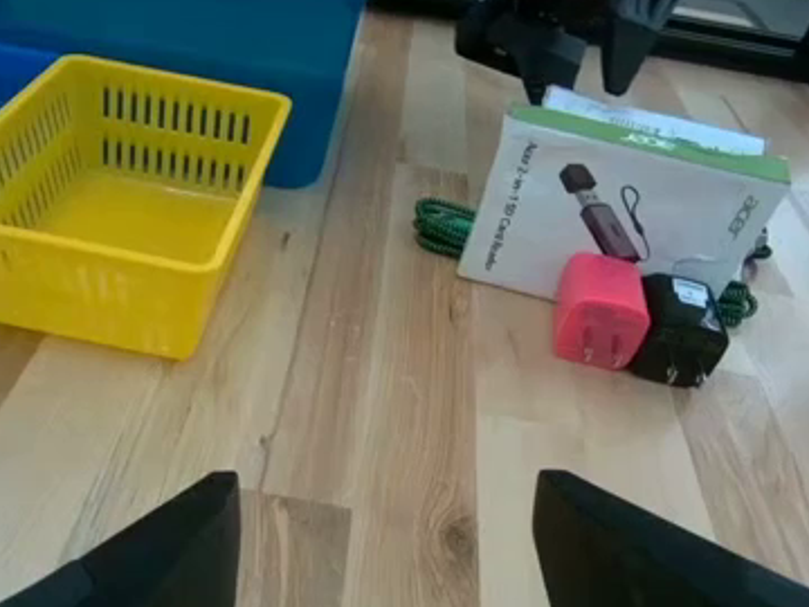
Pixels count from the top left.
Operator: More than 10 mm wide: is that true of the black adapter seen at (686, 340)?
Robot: Yes
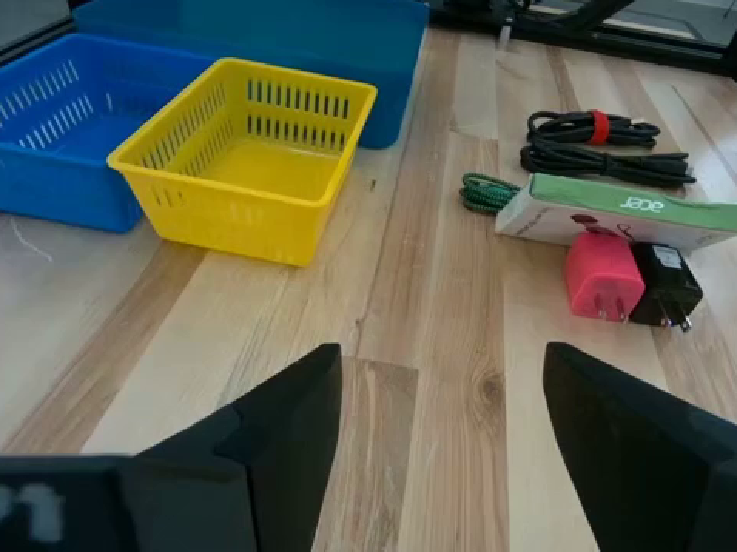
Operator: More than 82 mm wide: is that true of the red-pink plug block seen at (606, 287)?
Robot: No
